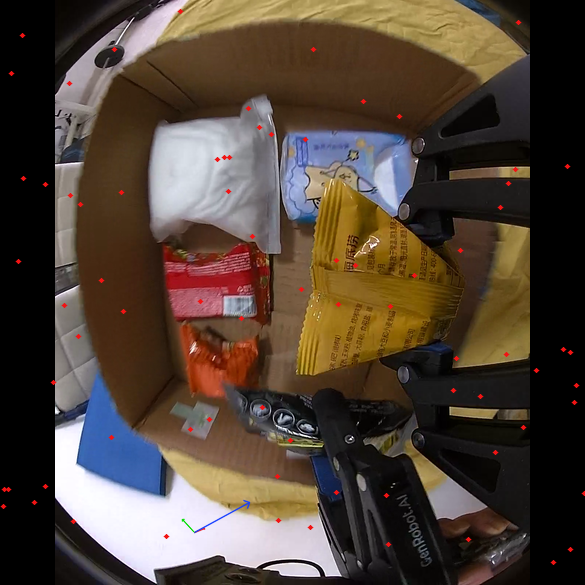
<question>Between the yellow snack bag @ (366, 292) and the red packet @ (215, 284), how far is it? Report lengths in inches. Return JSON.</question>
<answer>{"estimate_in": 6.1}</answer>
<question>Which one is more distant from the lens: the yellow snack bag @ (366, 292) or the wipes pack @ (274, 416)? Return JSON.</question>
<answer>{"estimate": "wipes pack"}</answer>
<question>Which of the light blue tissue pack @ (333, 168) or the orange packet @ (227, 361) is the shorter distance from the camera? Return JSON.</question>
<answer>{"estimate": "light blue tissue pack"}</answer>
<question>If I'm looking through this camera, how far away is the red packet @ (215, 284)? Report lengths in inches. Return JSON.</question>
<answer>{"estimate_in": 7.6}</answer>
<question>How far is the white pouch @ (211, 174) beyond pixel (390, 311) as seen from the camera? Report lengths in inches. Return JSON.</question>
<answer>{"estimate_in": 2.5}</answer>
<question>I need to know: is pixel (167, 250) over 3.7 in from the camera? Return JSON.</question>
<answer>{"estimate": true}</answer>
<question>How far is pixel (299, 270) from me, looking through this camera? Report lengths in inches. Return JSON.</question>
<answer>{"estimate_in": 8.6}</answer>
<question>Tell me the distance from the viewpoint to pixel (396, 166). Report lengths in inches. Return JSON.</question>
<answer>{"estimate_in": 5.9}</answer>
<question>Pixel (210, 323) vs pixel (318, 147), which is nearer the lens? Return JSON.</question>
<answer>{"estimate": "pixel (318, 147)"}</answer>
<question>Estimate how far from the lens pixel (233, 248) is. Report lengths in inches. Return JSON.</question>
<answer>{"estimate_in": 7.9}</answer>
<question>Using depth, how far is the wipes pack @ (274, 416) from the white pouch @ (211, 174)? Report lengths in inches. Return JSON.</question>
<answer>{"estimate_in": 6.8}</answer>
